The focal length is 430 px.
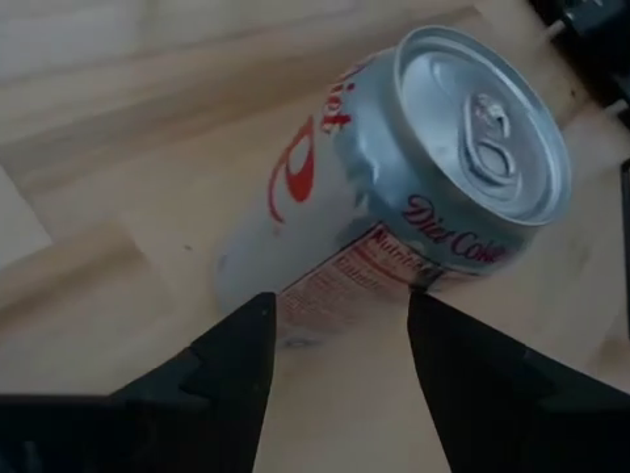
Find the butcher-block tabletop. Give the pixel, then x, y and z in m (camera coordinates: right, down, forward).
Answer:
(192, 171), at (-0.058, -0.030, 0.198)

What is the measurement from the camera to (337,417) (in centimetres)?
18.5

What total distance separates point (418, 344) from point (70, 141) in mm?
163

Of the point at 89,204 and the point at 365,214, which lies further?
the point at 89,204

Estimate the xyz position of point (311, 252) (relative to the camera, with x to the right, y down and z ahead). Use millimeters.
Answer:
(-1, 4, 113)

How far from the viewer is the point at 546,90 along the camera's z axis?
1.356ft

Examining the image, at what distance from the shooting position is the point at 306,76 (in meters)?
0.260

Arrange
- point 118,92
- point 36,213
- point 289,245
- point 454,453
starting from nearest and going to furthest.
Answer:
point 454,453 < point 289,245 < point 36,213 < point 118,92

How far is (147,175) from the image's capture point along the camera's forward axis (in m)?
0.187

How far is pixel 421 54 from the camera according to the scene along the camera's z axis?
0.101 metres

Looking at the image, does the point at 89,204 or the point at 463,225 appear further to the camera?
the point at 89,204

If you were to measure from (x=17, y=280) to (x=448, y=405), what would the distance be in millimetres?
148

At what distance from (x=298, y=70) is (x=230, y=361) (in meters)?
0.227

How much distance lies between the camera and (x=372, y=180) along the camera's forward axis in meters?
0.091

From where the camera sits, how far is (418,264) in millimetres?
98

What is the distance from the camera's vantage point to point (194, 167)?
0.200 metres

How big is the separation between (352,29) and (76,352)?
26.7 cm

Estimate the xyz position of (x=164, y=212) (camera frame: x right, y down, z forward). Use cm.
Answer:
(-6.6, -1.1, 18.4)
